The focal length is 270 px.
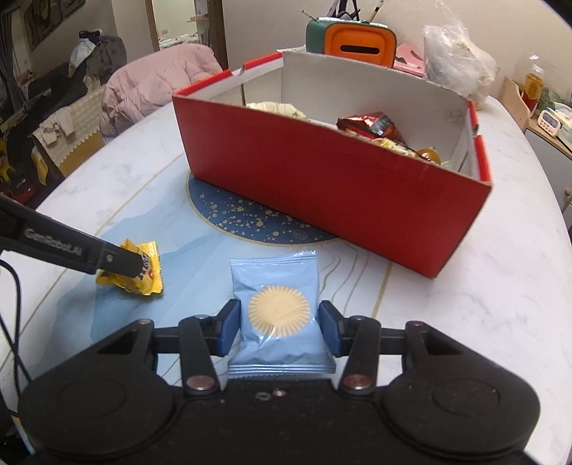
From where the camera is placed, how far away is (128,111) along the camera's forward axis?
0.811 metres

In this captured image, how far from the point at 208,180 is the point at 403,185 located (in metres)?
0.209

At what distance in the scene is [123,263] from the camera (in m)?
0.147

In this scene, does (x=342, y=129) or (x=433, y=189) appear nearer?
(x=433, y=189)

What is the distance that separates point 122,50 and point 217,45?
1.161 m

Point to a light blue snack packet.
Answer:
(277, 303)

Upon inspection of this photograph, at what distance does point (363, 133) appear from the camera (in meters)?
0.252

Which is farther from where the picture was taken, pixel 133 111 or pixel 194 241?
pixel 133 111

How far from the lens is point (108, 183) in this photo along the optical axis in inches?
12.03

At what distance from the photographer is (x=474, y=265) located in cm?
21.2

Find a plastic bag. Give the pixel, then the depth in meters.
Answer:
(453, 61), 0.416 meters

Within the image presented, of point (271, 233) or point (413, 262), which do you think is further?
point (271, 233)

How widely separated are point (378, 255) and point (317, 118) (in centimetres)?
25.4

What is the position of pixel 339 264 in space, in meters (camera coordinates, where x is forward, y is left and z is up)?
(0.220, -0.049, -0.018)

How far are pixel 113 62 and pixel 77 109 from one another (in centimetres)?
45.4

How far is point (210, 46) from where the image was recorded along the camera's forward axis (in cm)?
226.5

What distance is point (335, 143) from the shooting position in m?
0.161

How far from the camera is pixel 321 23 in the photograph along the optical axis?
43.6cm

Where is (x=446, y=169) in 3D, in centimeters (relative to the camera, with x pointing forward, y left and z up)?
(13.0, -9.7, 4.3)
